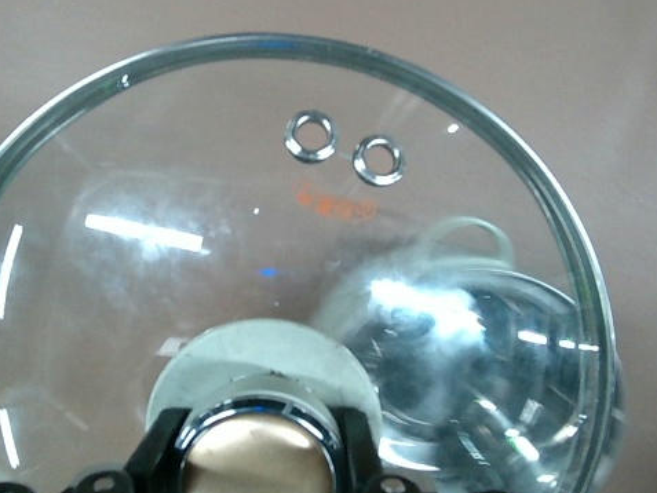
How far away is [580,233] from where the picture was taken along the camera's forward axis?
0.193 m

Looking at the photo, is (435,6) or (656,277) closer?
(435,6)

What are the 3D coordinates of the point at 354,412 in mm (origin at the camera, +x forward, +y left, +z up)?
(155, -7, -48)

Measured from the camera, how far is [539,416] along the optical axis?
209 mm

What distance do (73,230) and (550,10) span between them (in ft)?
1.559

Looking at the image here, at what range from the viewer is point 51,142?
7.07 inches

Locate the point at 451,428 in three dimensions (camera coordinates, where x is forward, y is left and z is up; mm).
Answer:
(223, -50, -76)

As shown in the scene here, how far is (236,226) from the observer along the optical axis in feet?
0.701

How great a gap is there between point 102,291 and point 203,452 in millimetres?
99

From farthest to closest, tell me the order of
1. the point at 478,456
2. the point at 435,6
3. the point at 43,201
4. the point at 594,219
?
the point at 594,219 → the point at 435,6 → the point at 478,456 → the point at 43,201

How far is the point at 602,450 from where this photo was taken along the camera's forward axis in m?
0.199

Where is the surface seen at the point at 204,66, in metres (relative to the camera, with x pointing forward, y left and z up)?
(0.180, 0.042, 0.061)

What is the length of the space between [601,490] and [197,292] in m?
0.543

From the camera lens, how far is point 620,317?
0.543m

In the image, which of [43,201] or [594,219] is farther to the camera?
[594,219]

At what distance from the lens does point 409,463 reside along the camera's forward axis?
0.718ft

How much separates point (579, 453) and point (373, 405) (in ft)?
0.305

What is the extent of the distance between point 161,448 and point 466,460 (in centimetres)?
13.5

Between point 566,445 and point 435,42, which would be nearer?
point 566,445

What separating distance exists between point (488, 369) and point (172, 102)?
16.0cm

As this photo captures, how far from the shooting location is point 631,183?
52.6 centimetres

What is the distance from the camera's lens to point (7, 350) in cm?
19.2

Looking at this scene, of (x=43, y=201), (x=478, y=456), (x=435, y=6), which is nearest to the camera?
(x=43, y=201)
